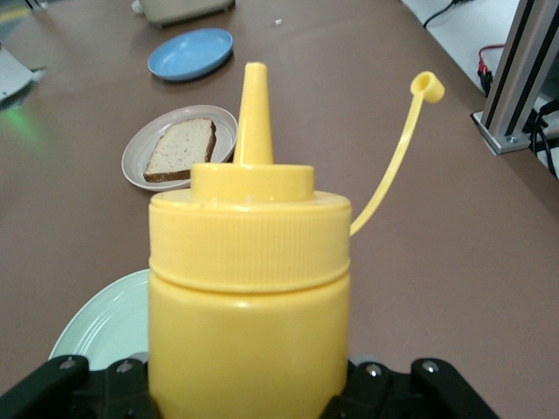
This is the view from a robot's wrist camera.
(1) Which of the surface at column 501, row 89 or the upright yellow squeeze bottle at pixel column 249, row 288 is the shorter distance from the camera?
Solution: The upright yellow squeeze bottle at pixel column 249, row 288 is in front.
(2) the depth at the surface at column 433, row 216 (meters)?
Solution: 0.402m, roughly.
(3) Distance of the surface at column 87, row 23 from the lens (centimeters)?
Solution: That's 108.4cm.
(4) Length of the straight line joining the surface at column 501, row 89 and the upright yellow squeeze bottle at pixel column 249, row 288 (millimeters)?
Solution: About 467mm apart.
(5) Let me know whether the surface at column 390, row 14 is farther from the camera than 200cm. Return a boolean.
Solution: false
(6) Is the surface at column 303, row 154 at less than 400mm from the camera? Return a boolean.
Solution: false
